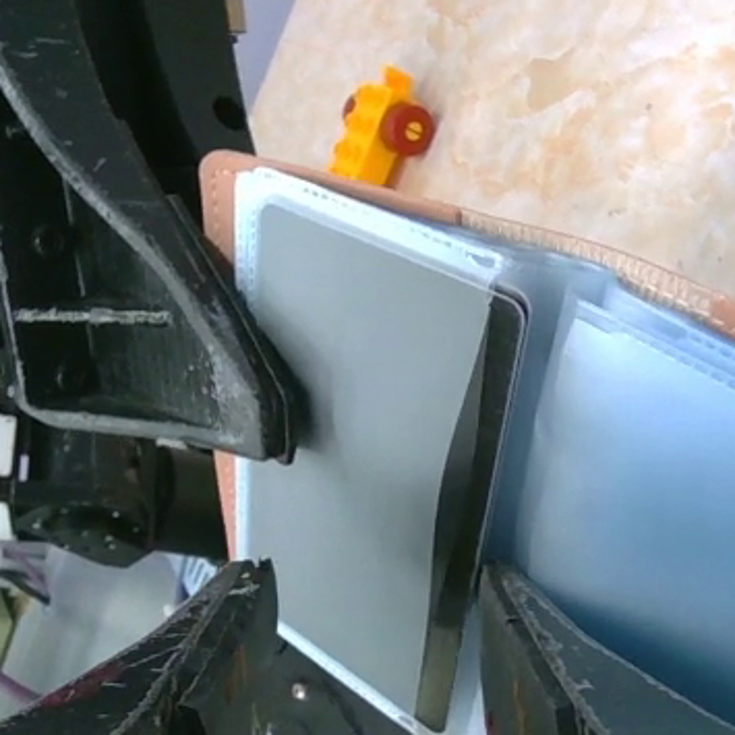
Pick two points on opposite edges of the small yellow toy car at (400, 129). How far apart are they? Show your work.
Real size ≈ 5.3 cm
Opposite edges: (344, 116), (433, 137)
Size in the image = √((433 − 344)² + (137 − 116)²) = 91 px
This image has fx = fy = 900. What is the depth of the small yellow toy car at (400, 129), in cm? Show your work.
Distance = focal length × real size ÷ size in the image = 900 × 5.3 ÷ 91 = 52.4 cm
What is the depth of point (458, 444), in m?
0.14
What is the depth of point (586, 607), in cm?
12.9
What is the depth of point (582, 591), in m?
0.13
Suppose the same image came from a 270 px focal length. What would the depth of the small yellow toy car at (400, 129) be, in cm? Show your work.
Distance = focal length × real size ÷ size in the image = 270 × 5.3 ÷ 91 = 15.7 cm
